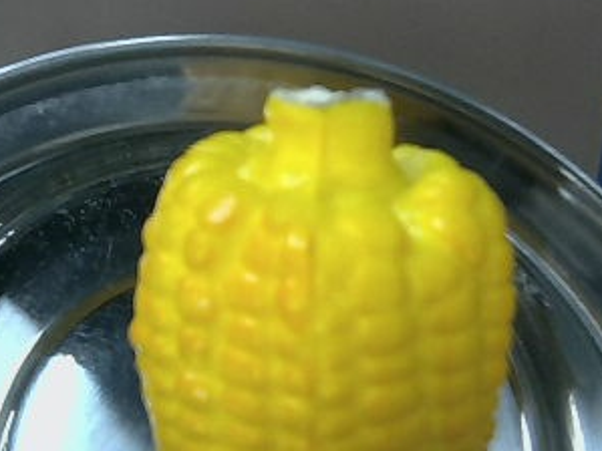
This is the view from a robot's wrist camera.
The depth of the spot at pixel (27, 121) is 7.4 in.
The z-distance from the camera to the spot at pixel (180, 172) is 5.0 in.
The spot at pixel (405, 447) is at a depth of 4.9 in.
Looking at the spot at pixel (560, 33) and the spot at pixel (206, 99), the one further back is the spot at pixel (560, 33).
